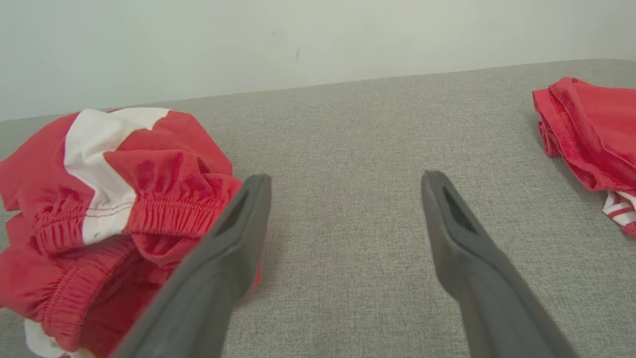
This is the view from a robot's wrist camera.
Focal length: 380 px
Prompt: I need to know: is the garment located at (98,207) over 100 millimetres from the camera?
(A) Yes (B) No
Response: (A) Yes

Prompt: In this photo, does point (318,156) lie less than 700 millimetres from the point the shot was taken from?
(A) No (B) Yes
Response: (B) Yes

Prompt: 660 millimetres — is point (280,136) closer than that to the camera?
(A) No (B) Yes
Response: (B) Yes

